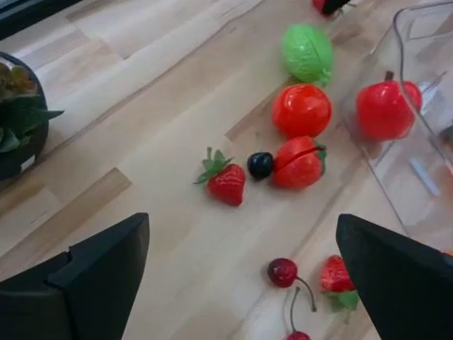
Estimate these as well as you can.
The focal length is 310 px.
the red tomato in-plane fingertip correction (m): 0.064 to the right, then 0.016 up
approach-axis distance from fingertips to the red tomato (m): 0.181
